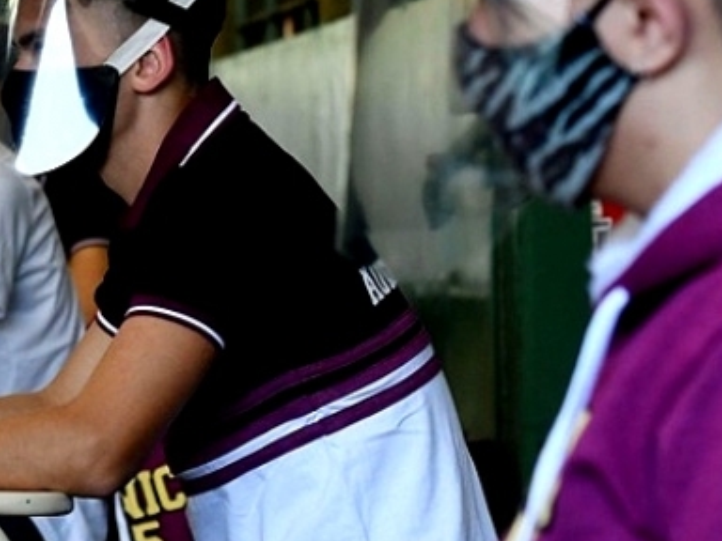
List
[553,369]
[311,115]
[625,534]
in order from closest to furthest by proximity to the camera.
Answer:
[625,534], [553,369], [311,115]

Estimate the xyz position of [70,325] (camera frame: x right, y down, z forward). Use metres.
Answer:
(-0.52, 0.10, 4.19)

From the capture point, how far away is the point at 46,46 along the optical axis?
316 centimetres

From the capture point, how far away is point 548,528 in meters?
1.49

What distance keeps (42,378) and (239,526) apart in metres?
1.47

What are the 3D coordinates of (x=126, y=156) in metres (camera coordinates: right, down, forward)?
(-0.31, -0.15, 3.07)

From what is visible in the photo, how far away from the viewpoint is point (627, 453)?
4.74 feet

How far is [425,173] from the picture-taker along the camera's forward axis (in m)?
1.85

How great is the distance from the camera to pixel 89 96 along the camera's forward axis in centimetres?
307

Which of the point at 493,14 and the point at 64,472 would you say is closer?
the point at 493,14

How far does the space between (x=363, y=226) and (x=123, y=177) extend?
48.6 inches

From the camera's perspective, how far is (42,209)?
13.5ft

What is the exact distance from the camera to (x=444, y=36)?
1.73m

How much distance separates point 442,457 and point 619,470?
4.23 feet

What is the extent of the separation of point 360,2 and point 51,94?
133 centimetres

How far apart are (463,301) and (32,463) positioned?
121 inches

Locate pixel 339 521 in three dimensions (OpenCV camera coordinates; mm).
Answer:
(-24, 283, 2649)

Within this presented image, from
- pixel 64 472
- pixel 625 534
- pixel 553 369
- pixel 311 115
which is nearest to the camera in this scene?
pixel 625 534

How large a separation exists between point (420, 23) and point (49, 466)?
102 centimetres

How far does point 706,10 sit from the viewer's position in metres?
1.55

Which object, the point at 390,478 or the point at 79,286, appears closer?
the point at 390,478

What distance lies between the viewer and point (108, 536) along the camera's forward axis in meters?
3.85

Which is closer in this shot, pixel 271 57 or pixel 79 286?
pixel 79 286
